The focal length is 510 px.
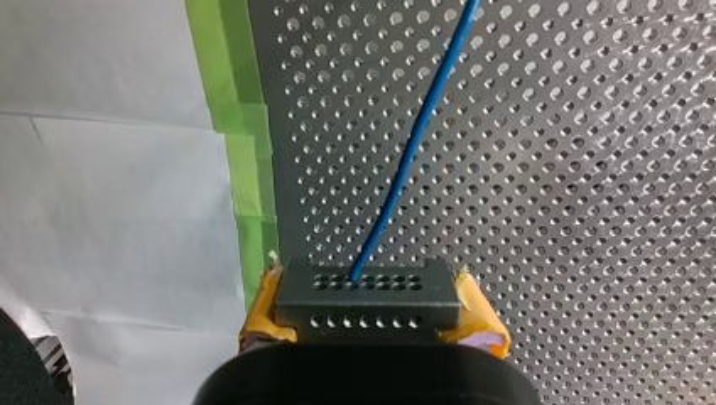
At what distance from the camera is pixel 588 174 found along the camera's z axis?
42.3cm

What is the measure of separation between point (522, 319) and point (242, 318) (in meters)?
0.288

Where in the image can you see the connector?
(367, 292)

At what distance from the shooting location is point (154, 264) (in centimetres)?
53.7

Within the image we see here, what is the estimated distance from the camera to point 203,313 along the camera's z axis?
1.823 ft

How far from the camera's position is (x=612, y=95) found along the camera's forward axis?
38.9 centimetres

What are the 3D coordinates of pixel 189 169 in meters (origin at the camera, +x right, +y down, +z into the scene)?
(-0.157, -0.044, 0.470)

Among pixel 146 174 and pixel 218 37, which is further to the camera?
pixel 146 174

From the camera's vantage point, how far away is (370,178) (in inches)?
17.58

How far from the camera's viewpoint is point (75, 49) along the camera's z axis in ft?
1.422

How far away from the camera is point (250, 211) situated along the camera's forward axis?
1.574 ft

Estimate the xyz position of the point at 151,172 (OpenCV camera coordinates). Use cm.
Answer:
(-19.6, -4.1, 47.9)

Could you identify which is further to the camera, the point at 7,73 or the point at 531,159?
the point at 7,73

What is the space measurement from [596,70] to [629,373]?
308mm

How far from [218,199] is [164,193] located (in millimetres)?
55

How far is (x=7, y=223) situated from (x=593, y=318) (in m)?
0.606

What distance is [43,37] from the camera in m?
0.434
